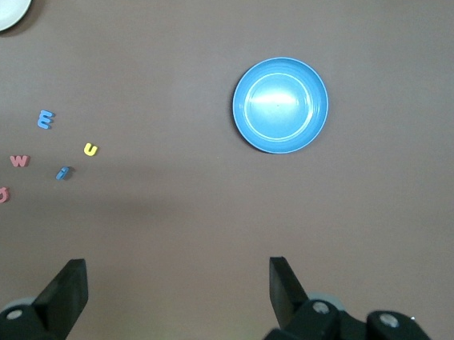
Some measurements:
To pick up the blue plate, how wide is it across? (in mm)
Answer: 196 millimetres
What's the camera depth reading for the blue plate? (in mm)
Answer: 656 millimetres
